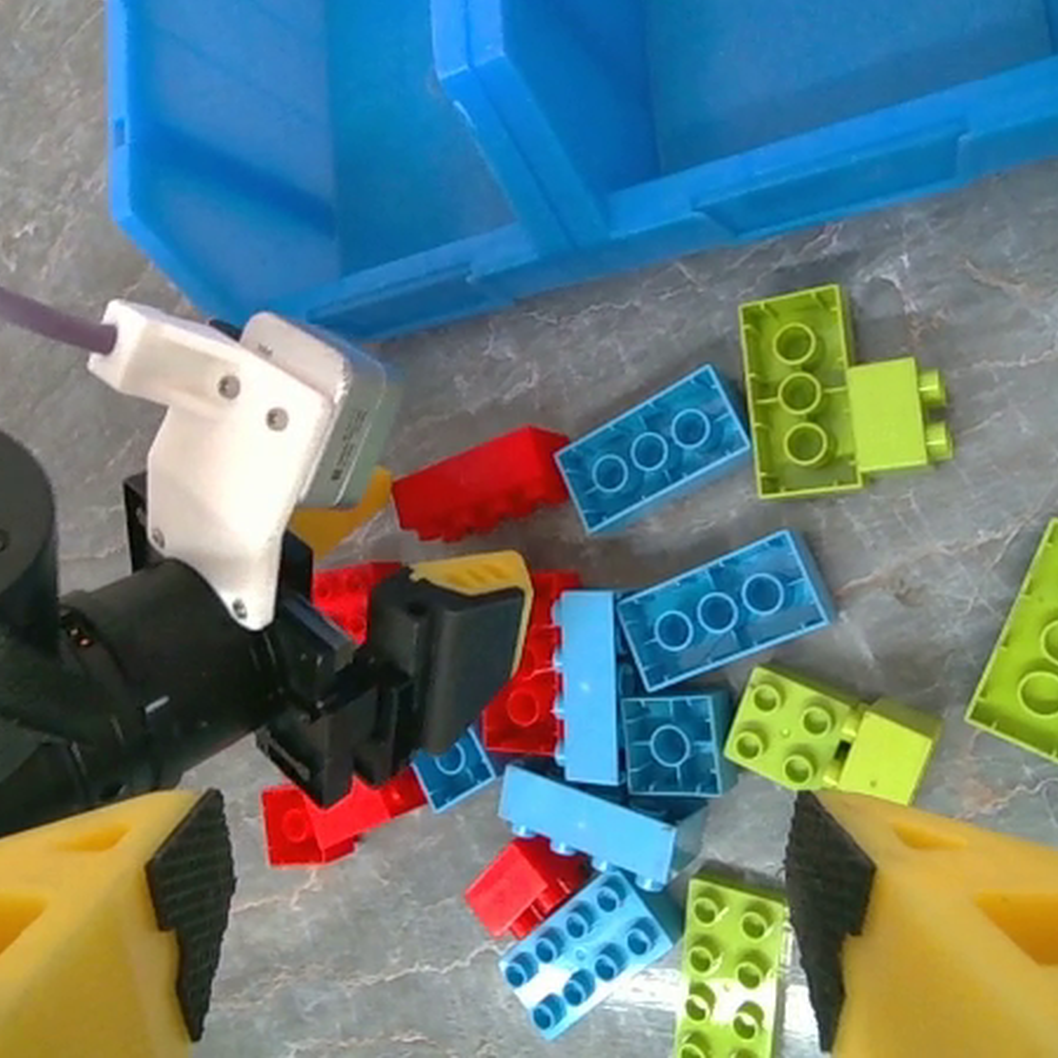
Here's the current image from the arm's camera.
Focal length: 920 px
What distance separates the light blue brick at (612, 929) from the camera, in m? 0.309 m
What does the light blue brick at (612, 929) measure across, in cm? 3.0 cm
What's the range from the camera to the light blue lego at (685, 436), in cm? 30.9 cm
